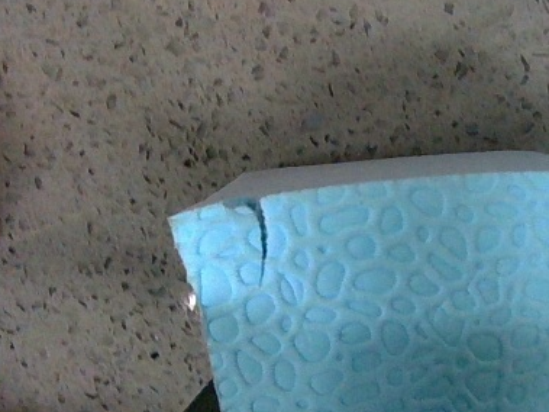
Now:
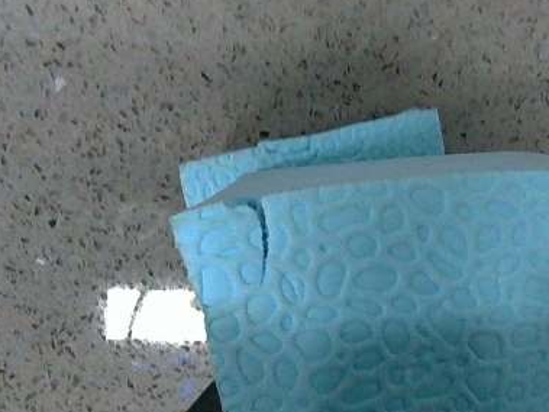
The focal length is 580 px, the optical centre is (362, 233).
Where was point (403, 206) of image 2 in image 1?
moved
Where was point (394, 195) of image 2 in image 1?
moved
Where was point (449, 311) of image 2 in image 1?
moved
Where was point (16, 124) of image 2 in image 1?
out of view
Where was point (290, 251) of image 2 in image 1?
moved
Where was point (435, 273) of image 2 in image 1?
moved
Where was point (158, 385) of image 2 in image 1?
out of view
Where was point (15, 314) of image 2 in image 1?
out of view
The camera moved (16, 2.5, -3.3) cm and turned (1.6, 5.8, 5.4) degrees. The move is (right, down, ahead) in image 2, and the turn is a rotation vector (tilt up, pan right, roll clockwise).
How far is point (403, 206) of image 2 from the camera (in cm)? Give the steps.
Same point in image 1: it moved, so can't triangulate
Estimated depth ≈ 6.5 cm
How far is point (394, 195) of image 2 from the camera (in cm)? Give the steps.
Same point in image 1: it moved, so can't triangulate
Estimated depth ≈ 6.5 cm
